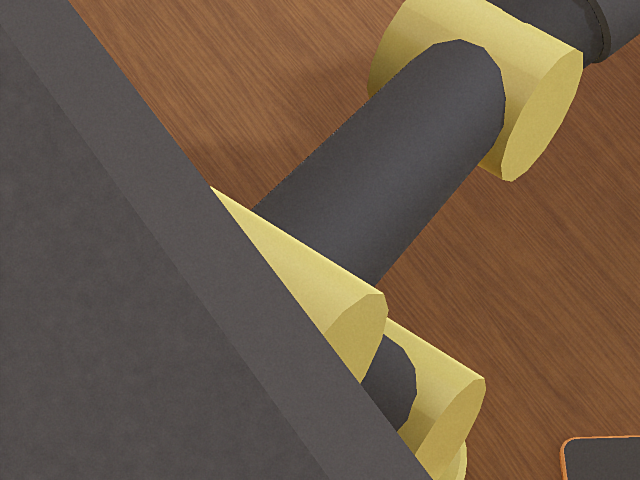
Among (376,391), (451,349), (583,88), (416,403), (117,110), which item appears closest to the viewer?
(117,110)

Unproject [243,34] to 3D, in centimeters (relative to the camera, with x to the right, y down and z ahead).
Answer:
(-5.5, -14.7, 124.7)

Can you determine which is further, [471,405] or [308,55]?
[308,55]

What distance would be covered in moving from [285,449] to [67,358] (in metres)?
0.236

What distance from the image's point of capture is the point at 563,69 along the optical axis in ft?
3.211

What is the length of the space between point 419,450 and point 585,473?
0.164 m

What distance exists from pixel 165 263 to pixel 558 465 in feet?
2.117

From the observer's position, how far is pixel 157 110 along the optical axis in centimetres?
120.7

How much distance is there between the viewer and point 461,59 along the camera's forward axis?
946 millimetres

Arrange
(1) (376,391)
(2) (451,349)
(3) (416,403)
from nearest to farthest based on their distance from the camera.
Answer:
(1) (376,391) < (3) (416,403) < (2) (451,349)

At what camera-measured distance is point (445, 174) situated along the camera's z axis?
2.867 feet

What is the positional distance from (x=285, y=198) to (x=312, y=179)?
0.022m

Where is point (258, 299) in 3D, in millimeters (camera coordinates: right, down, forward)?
(-15, 15, 433)

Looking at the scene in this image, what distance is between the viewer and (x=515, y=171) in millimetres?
1003

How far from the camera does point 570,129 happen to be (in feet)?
3.930

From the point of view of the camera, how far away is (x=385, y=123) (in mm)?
862

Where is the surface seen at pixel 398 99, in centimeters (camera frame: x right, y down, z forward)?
(4.0, -7.1, 88.8)

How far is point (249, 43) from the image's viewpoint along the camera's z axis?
4.074 ft

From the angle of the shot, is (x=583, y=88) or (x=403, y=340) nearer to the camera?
(x=403, y=340)

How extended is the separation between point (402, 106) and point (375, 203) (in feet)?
0.314

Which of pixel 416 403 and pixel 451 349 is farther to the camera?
pixel 451 349

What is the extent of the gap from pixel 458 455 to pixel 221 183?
10.57 inches

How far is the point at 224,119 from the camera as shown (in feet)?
3.946
